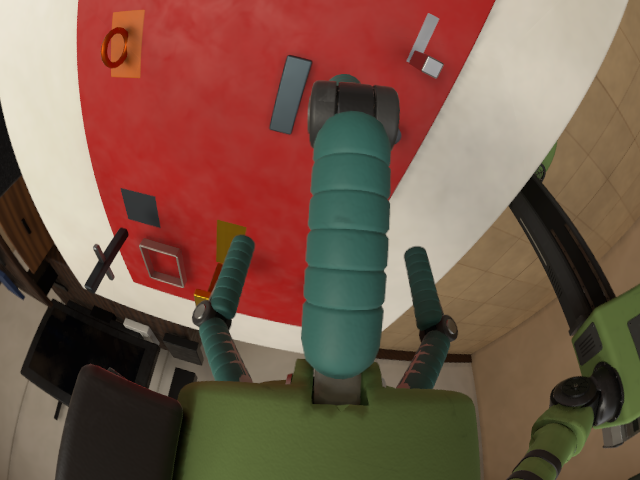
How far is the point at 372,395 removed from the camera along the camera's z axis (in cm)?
3.6

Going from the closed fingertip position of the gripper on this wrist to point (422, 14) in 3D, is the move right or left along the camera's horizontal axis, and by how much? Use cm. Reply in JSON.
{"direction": "right", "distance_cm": 10.3}

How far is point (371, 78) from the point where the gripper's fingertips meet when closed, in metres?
0.22

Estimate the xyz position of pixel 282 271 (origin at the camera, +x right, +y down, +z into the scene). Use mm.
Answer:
(-76, 63, 530)

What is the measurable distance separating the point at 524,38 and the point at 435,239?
0.36m

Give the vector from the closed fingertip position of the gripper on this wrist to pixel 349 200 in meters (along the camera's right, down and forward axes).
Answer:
(-0.003, 0.010, -0.091)

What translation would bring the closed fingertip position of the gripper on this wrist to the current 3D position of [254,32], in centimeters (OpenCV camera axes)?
(-7.9, -21.3, 9.6)

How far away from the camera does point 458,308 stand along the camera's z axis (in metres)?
2.02

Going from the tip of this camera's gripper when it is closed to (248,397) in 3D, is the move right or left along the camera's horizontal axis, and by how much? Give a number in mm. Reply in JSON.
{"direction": "left", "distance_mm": 18}

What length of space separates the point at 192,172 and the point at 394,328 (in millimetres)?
2316

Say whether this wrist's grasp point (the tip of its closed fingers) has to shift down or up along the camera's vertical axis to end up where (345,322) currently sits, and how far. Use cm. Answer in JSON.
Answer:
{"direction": "down", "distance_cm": 2.8}

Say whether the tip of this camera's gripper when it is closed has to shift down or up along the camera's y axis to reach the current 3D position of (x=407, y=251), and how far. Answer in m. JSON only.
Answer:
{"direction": "down", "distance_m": 0.023}

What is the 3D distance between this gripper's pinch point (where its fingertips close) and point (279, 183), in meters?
0.27

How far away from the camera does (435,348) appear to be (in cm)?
10.1

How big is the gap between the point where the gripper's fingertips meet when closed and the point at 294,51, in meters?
0.23

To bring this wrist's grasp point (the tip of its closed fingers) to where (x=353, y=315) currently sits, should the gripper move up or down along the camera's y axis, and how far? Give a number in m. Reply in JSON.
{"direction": "down", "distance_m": 0.027}

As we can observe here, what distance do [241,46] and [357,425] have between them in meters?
0.33

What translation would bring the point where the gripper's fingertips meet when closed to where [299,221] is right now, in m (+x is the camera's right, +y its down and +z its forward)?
(-0.040, -0.014, 0.300)

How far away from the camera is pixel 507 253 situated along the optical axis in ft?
4.92

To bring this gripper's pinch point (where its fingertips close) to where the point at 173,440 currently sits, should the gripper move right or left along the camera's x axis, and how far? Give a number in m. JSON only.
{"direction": "left", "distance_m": 0.033}
